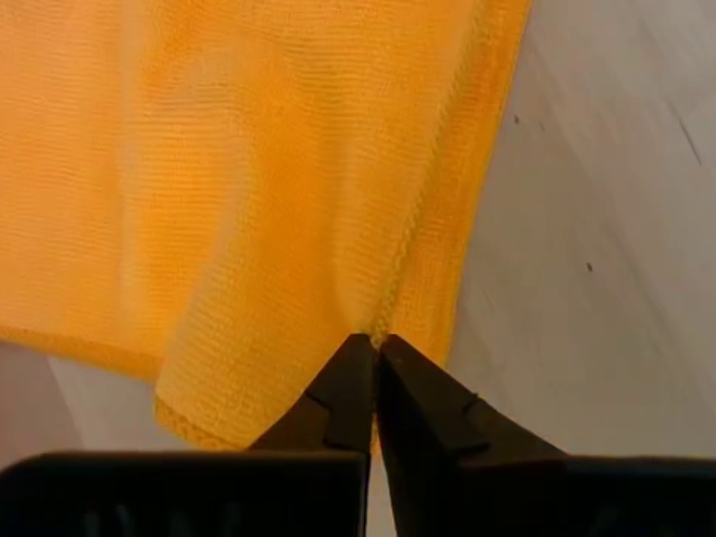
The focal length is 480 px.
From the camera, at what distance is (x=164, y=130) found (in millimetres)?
145

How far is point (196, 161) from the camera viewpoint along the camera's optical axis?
0.468ft

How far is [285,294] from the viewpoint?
0.134 metres

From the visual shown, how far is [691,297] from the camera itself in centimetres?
13.8

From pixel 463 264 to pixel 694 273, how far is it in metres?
0.063

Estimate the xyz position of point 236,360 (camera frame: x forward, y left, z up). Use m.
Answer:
(0.131, 0.034, -0.025)

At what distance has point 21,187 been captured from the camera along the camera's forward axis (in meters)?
0.159

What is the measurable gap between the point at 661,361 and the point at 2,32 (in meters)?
0.235

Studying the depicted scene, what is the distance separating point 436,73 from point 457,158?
24mm

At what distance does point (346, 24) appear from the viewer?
0.137 metres

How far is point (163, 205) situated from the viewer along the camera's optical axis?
146 millimetres

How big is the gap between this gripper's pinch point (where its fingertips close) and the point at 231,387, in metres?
0.046

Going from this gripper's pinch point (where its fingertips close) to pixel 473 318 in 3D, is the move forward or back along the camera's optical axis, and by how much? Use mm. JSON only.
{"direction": "forward", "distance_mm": 36}

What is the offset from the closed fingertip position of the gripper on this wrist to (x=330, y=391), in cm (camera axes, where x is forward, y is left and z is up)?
(-3.6, 0.9, 0.1)

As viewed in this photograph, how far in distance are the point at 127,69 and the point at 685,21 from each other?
0.544ft

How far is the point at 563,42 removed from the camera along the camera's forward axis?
144 millimetres

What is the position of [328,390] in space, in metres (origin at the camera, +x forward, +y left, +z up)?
(0.074, 0.005, -0.019)

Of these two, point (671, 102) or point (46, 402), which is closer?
point (671, 102)

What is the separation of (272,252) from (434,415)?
0.258 ft

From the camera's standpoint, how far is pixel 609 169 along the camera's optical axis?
0.464 ft

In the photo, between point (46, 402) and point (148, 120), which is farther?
point (46, 402)

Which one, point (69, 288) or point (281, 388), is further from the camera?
point (69, 288)

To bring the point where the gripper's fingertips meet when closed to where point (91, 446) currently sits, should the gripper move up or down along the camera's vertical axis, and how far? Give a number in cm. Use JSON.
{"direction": "down", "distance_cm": 4.3}

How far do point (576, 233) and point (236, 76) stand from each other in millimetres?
108

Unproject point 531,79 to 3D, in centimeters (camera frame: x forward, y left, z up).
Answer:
(14.5, -5.1, 5.6)
